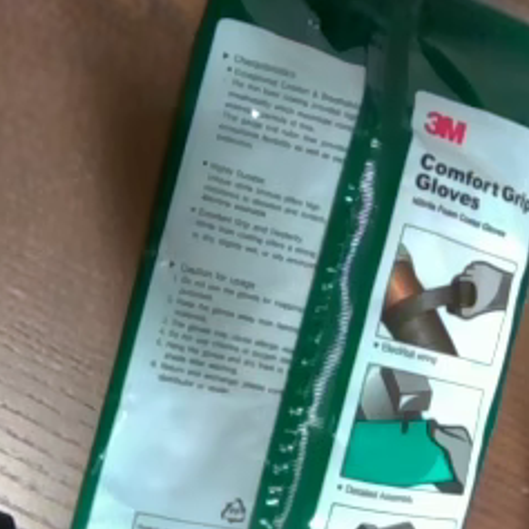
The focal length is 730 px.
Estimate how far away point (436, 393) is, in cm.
25.2
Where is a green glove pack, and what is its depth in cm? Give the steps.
Pixel: (380, 92)
Edge pixels: (132, 294), (498, 388)
Size in the image = √((498 − 132)² + (388 − 294)²) = 378 px
Real size ≈ 13.2 cm
Distance from the camera = focal length × real size / size in the image = 730 × 13.2 / 378 = 25.5 cm
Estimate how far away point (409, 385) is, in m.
0.25
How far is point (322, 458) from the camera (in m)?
0.24
